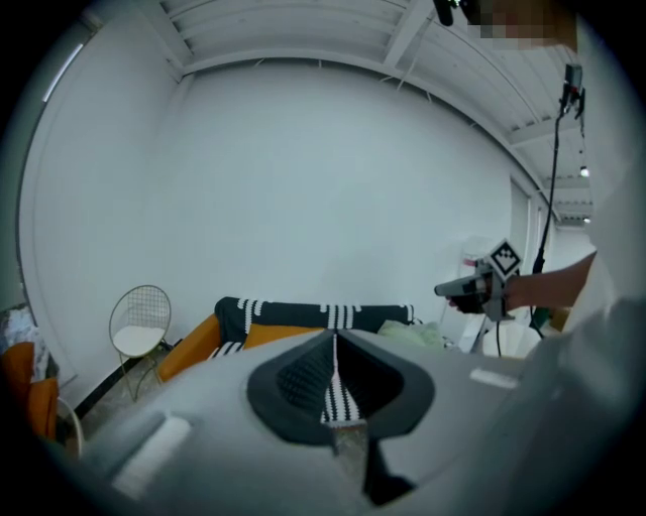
Please tell me the depth of the spot at (385,188) as seen from the camera. 1190 mm.
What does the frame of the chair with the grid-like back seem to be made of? Metal wire
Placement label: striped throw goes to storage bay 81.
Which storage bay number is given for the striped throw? The striped throw goes to storage bay 81.
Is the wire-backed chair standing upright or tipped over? The wire-backed chair is standing upright.
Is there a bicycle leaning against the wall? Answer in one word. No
